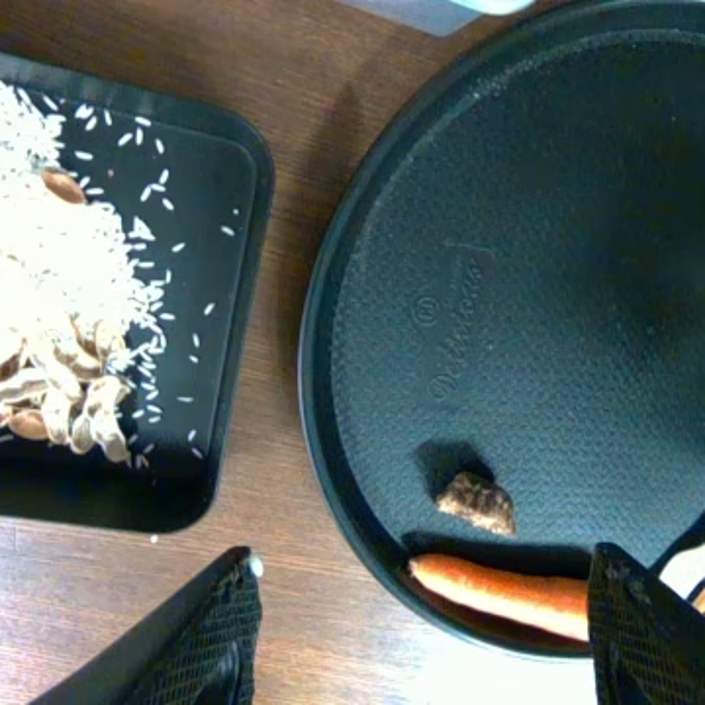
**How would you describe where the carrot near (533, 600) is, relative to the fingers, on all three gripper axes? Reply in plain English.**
That's 5.8 cm right, 20.2 cm down and 18.2 cm forward.

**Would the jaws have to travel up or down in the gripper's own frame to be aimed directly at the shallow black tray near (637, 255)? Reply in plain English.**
For pointing at the shallow black tray near (637, 255), the required vertical shift in the gripper frame is down.

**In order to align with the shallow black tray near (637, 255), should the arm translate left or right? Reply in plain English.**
The answer is right.

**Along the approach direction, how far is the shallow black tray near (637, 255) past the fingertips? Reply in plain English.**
About 25.0 cm.

